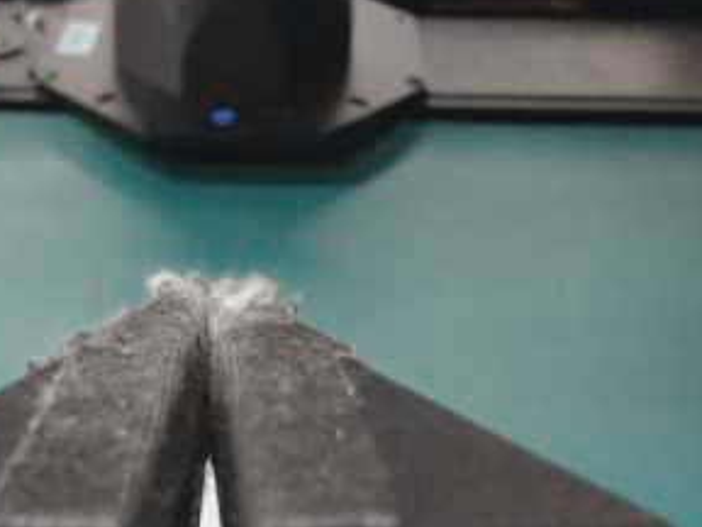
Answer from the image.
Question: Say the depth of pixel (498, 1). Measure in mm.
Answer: 948 millimetres

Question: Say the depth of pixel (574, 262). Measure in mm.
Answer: 716 millimetres

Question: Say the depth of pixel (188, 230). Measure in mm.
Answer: 721 millimetres

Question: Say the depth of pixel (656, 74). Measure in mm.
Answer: 880 millimetres

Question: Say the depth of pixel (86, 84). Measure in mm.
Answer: 801 millimetres

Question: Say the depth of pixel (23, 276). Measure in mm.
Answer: 680 millimetres

